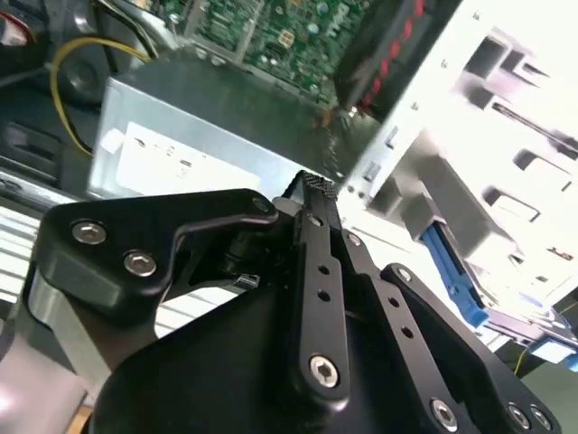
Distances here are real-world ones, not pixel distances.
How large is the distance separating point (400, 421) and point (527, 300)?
0.306 metres

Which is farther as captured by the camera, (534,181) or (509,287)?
(534,181)

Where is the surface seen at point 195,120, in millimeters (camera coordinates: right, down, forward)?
(-51, -53, 199)

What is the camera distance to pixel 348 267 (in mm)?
111

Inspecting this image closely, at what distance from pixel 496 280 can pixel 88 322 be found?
1.086ft

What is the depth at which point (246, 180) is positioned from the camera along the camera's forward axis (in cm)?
21.8

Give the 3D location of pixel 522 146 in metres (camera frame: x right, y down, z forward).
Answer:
(0.235, -0.069, 0.354)

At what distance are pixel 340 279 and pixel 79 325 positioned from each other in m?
0.059

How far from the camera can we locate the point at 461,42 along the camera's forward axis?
0.158m

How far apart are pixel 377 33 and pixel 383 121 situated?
4.8cm

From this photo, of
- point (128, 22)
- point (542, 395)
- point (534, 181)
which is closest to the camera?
point (128, 22)

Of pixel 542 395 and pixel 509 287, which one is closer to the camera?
pixel 509 287

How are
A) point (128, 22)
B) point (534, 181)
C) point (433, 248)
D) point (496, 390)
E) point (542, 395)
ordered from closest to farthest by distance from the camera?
point (496, 390) < point (128, 22) < point (433, 248) < point (534, 181) < point (542, 395)

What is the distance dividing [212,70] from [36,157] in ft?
0.452

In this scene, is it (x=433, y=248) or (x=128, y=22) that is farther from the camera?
(x=433, y=248)

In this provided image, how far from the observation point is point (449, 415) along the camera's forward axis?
66 mm

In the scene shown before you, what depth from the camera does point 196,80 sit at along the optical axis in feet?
0.800

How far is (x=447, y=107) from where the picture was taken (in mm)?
339

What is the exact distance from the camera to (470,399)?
0.087m

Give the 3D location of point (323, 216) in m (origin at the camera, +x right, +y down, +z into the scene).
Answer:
(0.013, 0.000, 0.129)

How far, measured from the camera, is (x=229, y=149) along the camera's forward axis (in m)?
0.208

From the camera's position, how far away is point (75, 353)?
0.068m
